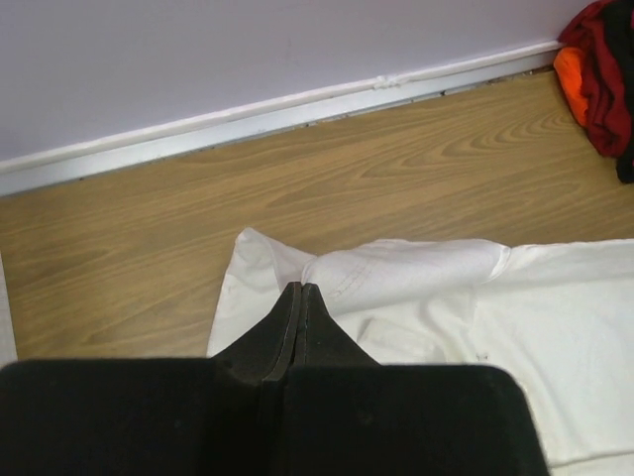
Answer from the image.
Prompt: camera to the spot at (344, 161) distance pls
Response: 15.4 in

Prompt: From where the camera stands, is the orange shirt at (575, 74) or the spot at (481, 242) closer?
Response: the spot at (481, 242)

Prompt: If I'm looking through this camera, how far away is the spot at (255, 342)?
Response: 3.5 in

